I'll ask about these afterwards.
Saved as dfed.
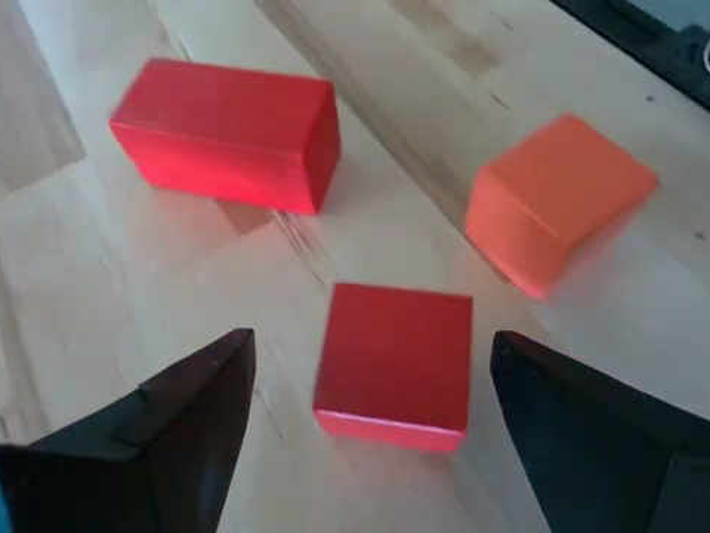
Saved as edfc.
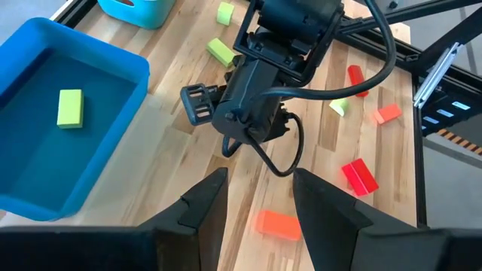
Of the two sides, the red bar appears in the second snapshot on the right.
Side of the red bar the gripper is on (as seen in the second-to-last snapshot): right
